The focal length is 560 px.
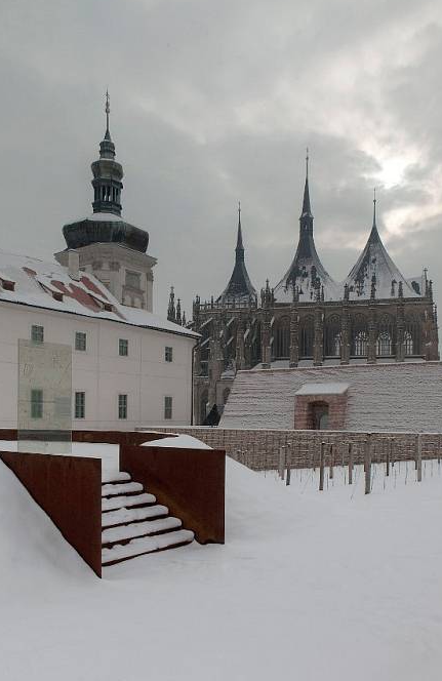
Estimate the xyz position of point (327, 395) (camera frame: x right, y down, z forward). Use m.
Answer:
(5.89, 3.03, 30.87)

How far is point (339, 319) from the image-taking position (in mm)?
63375

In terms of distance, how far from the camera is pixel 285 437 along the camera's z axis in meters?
26.5

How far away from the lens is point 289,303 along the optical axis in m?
66.7

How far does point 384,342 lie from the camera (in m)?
62.6

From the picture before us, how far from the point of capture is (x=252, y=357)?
66428 millimetres

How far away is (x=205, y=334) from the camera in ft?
221

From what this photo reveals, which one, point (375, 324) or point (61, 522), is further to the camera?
point (375, 324)

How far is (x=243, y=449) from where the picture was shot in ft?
85.3

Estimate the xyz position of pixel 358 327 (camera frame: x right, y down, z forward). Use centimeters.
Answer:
(1532, -143, 6262)

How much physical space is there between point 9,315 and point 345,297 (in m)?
42.8

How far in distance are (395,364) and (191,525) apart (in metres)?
25.5

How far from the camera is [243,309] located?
6767 cm

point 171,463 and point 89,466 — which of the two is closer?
point 89,466

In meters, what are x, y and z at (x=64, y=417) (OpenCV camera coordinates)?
(-2.85, 1.41, 10.23)

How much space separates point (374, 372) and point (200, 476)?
25.0 m

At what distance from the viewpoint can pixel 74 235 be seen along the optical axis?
50598 mm

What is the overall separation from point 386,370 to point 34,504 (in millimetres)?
26919

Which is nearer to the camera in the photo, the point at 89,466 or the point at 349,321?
the point at 89,466

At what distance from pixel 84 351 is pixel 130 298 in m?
19.4

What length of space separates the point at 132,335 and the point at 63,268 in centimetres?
716

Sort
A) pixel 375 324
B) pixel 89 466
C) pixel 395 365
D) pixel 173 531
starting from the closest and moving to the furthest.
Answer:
pixel 89 466
pixel 173 531
pixel 395 365
pixel 375 324

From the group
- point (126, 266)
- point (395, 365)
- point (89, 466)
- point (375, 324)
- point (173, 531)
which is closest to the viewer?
point (89, 466)
